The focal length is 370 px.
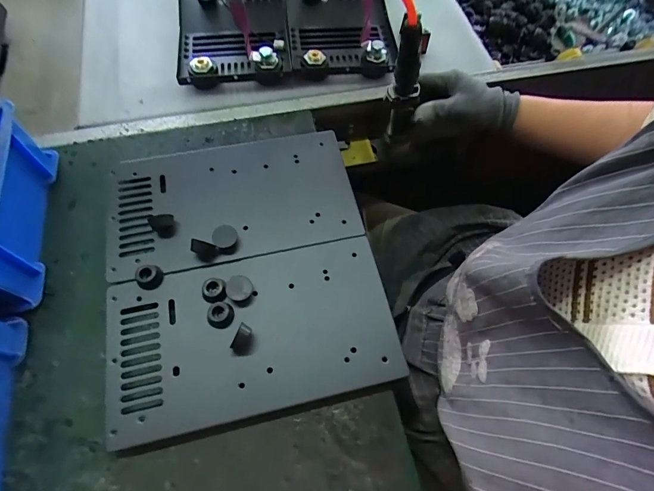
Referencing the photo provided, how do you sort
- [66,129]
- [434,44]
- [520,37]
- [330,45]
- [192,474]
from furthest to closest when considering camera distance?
[520,37]
[434,44]
[330,45]
[66,129]
[192,474]

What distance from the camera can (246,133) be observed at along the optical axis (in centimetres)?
47.6

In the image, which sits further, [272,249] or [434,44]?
[434,44]

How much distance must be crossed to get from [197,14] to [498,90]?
44.4 cm

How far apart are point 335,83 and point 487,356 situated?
408mm

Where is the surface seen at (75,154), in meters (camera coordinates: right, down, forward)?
(-0.300, -0.109, 0.447)

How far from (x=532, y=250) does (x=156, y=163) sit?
1.303 feet

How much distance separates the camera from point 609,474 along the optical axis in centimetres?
17.3

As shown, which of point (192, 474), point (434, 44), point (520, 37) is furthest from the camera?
point (520, 37)

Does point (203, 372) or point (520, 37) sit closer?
point (203, 372)

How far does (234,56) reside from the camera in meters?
0.525

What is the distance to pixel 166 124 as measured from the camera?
478mm

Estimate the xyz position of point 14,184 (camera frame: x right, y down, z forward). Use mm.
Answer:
(-300, -59, 359)

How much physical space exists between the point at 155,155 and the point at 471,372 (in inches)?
16.07

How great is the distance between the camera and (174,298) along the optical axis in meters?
0.368

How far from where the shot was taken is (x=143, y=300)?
1.197 ft

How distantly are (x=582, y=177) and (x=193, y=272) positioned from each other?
35.1 centimetres

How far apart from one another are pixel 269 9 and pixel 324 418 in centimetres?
55.2

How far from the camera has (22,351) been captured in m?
0.348

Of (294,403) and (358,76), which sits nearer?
(294,403)

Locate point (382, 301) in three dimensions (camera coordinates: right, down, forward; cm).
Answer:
(5.6, 5.6, 37.5)

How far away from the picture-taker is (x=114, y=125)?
1.550ft

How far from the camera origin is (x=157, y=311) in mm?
362
